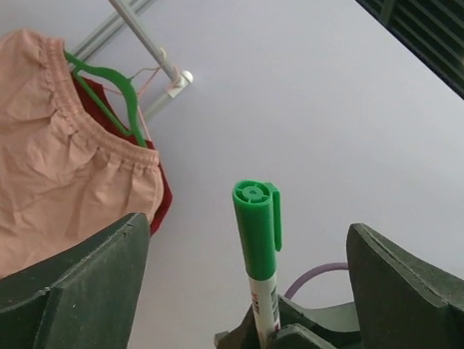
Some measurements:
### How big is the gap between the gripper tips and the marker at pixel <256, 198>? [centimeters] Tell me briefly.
Measured from the fingertips, the marker at pixel <256, 198> is 2.3 centimetres away.

